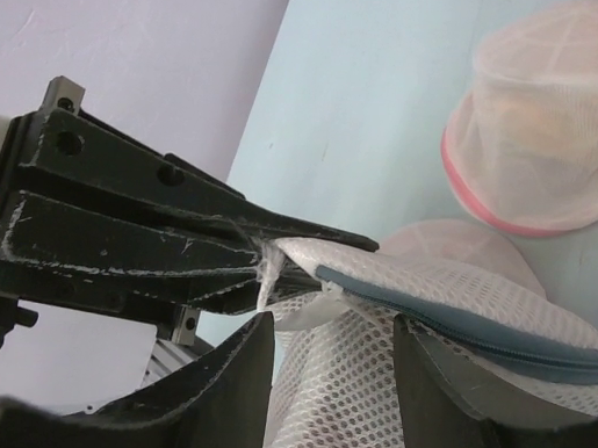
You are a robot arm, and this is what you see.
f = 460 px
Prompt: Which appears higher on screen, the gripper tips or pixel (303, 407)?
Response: the gripper tips

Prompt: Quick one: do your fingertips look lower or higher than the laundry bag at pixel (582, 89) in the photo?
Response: lower

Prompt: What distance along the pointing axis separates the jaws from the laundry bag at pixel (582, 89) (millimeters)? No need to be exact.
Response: 202 mm

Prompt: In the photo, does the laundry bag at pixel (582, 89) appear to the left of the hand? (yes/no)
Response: no

